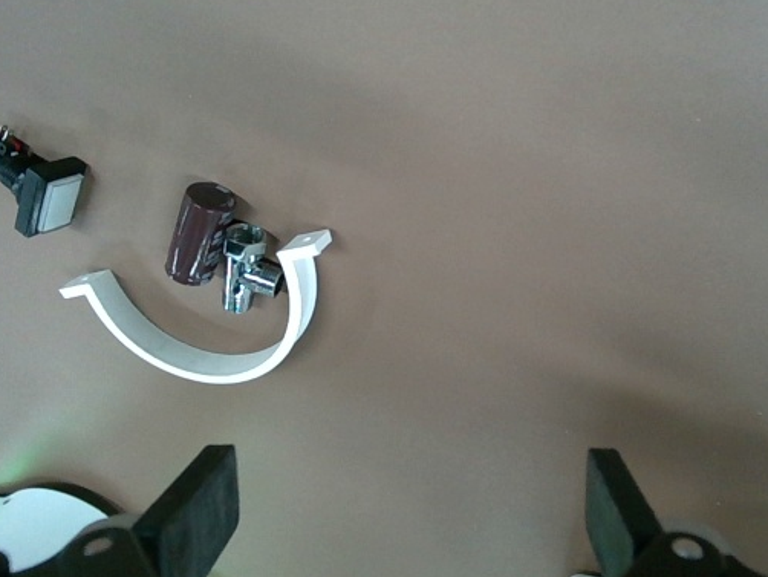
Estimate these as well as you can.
> What lateral offset separates the curved white strip at (x=218, y=368) from the gripper's fingertips in mm? Answer in JSON. Positive means right.
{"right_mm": -151}
> Gripper needs to go left or right to reach the dark cylinder at (x=199, y=231)? Answer in JSON.
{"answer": "left"}
> The small metal fitting at (x=250, y=265): lateral and vertical shift needed to align the TCP in mm? Answer in JSON. Count right and up as positive.
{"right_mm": -113, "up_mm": 38}
> With 300 millimetres more along my pointing direction, would I still be short of the curved white strip at (x=218, y=368)? Answer in JSON.
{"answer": false}
> The dark cylinder at (x=199, y=231): how far in front of the fingers, along the direction the hand points in mm? Answer in JSON.
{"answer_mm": 193}
> In camera terms, does the TCP go up or down to point at the dark cylinder at (x=199, y=231)? Answer in JSON.
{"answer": "up"}
